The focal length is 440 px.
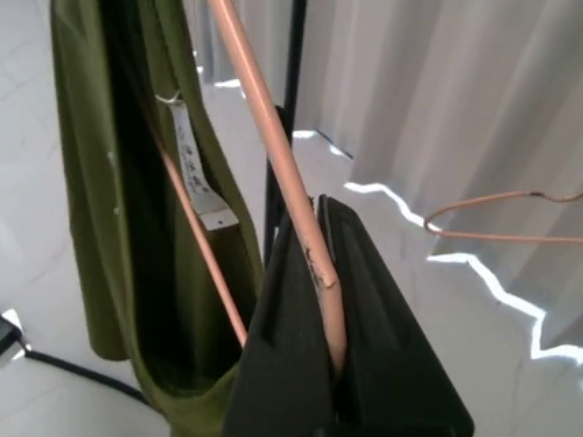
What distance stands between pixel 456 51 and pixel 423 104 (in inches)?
7.74

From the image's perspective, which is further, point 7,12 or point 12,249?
point 7,12

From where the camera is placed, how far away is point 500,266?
1.336 metres

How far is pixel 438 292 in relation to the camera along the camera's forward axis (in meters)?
1.346

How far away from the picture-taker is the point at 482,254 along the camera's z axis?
4.535 feet

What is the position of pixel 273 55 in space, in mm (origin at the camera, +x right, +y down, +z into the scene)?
(-67, -622, 1681)

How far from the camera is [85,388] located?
1.081 metres

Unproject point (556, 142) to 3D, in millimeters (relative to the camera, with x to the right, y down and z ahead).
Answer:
(630, -180, 1058)

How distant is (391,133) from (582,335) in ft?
2.599

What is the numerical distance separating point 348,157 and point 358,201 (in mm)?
202

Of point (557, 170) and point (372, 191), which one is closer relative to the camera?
point (557, 170)

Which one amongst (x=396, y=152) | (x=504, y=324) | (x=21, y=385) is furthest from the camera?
(x=396, y=152)

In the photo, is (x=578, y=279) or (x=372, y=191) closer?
(x=578, y=279)

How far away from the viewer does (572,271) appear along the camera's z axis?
1160 mm

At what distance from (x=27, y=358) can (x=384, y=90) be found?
1256 mm

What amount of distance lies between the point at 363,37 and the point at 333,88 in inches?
10.47

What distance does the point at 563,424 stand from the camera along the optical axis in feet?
3.640

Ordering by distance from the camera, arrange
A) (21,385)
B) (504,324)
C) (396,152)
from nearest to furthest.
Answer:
(21,385) → (504,324) → (396,152)

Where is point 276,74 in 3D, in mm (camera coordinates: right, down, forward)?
(-58, -563, 1722)

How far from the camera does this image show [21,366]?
1101mm

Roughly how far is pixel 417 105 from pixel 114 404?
46.56 inches

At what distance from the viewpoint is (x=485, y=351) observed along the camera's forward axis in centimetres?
122.7

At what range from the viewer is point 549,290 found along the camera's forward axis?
123.7 cm
